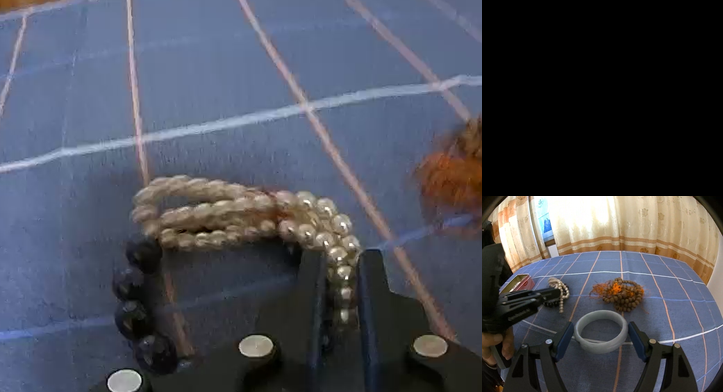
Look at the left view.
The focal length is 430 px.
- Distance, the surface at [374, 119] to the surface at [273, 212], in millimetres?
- About 100 millimetres, straight-line.
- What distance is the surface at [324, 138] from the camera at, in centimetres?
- Roughly 20.8 centimetres from the viewpoint.
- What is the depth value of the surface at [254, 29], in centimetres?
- Estimated at 28.1 centimetres.
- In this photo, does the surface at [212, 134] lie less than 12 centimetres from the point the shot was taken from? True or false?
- False.
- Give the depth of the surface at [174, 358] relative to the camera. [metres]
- Approximately 0.134 metres.
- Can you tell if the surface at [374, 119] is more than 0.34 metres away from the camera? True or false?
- False.
